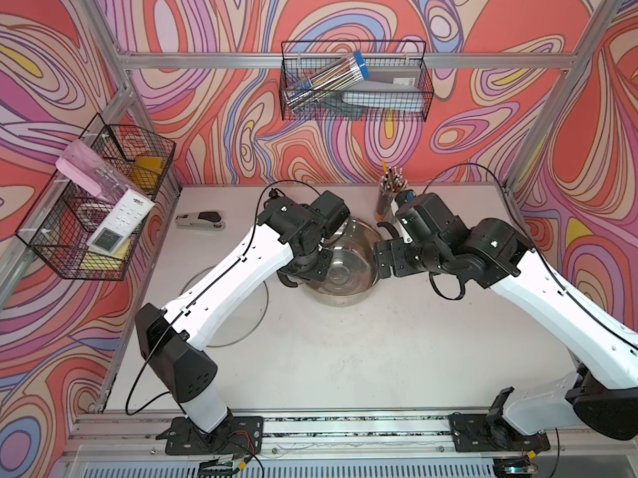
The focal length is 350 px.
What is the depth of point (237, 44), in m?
0.905
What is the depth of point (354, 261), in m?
1.033
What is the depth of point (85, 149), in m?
0.712
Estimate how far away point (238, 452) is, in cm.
72.3
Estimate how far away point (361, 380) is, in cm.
82.5
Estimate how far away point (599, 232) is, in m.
0.857
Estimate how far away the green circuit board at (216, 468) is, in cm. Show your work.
Real size ≈ 8.1 cm
Edges: (197, 468), (234, 468)
Apparent size = 234 − 197 = 37 px
Depth = focal length × real size ÷ apparent size = 350 × 8.1 ÷ 37 = 76.6 cm
